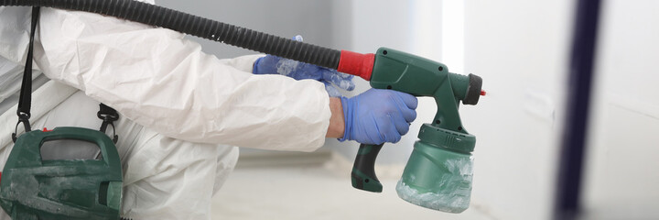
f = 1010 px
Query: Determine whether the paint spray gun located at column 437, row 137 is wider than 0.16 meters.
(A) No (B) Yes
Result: (B)
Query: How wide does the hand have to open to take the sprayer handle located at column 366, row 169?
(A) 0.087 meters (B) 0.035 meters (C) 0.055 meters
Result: (B)
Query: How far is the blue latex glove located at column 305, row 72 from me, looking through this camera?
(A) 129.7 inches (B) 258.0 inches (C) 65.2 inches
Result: (C)
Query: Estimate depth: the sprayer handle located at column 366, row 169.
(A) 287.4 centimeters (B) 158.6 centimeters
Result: (B)
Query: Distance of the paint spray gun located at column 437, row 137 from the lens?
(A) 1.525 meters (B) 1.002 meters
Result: (A)
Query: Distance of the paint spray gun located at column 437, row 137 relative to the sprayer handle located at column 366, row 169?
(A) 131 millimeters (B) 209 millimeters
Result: (A)
